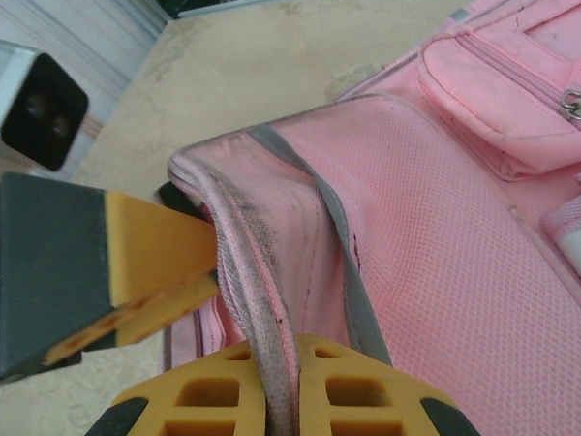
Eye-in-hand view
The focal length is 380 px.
**Question:** In this picture, how far from the camera is the spot at pixel (58, 313)? Answer in a sentence.
**Answer:** The depth of the spot at pixel (58, 313) is 86 millimetres.

**Question:** Can you measure the spot at pixel (382, 393) to the spot at pixel (277, 402)? Answer in a sentence.
**Answer:** From the spot at pixel (382, 393) to the spot at pixel (277, 402) it is 19 millimetres.

**Question:** Along the viewing direction, how far away is the spot at pixel (382, 393)? Answer in a sentence.
**Answer:** The spot at pixel (382, 393) is at a depth of 66 millimetres.

**Question:** Measure the straight-line distance from the spot at pixel (146, 164) to the spot at pixel (272, 109). Answer in a sentence.
**Answer:** The straight-line distance between the spot at pixel (146, 164) and the spot at pixel (272, 109) is 216 millimetres.

**Question:** Which sits closer to the camera, the spot at pixel (146, 164) or the spot at pixel (349, 389), in this frame? Answer in a sentence.
**Answer:** Checking the spot at pixel (146, 164) against the spot at pixel (349, 389), the one with less depth is the spot at pixel (349, 389).

**Question:** I'd like the distance from the camera to the spot at pixel (129, 9). Answer in a sentence.
**Answer:** The range from the camera to the spot at pixel (129, 9) is 678 millimetres.

